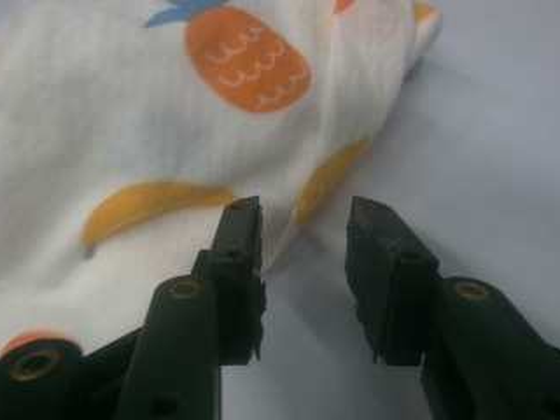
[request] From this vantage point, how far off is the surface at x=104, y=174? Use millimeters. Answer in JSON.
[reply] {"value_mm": 137}
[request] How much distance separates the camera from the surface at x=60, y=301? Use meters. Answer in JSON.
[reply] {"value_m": 0.114}
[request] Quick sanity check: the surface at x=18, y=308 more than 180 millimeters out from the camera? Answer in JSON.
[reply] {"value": false}
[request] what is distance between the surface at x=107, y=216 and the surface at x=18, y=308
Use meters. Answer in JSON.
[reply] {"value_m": 0.039}
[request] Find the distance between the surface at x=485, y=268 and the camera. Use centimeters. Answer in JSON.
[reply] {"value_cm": 11.2}
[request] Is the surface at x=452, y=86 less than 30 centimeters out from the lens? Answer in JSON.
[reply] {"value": true}
